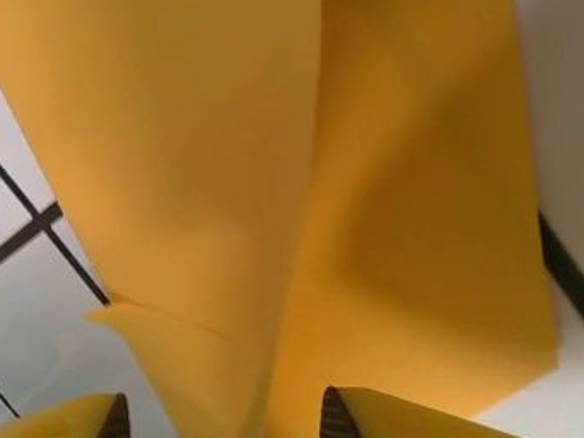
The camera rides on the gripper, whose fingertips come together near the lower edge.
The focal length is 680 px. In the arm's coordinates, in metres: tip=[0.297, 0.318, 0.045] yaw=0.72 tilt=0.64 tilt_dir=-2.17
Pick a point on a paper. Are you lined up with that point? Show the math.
Paper: at (282, 147)
Spot straight below the gripper: (327, 297)
Error right in the image ~ -0.010 m
Error up in the image ~ 0.026 m
Image right, in the arm's axes = (cos(yaw), sin(yaw)) = (cos(0.72), sin(0.72)) = (0.752, 0.659)
Image up, in the arm's axes = (-sin(yaw), cos(yaw)) = (-0.659, 0.752)
Move = error right * image right + error up * image up = -0.010 * (0.752, 0.659) + 0.026 * (-0.659, 0.752) = (-0.025, 0.013) m
New position = tip + move = (0.297, 0.318) + (-0.025, 0.013) = (0.272, 0.331) m
Length of the move = sqrt((-0.025)**2 + 0.013**2) = 0.028 m
Lined up (within 0.02 m)? 0.028 >= 0.02, so no
